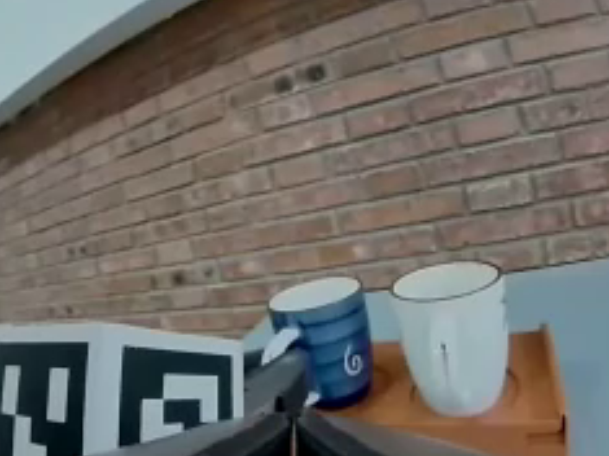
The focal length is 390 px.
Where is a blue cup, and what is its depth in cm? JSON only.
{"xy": [317, 314], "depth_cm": 27.9}
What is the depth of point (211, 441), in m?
0.089
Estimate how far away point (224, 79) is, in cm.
78.3
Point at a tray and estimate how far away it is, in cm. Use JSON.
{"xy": [524, 431], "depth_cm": 20.9}
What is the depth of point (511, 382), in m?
0.258
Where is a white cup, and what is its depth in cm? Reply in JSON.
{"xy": [449, 307], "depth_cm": 22.4}
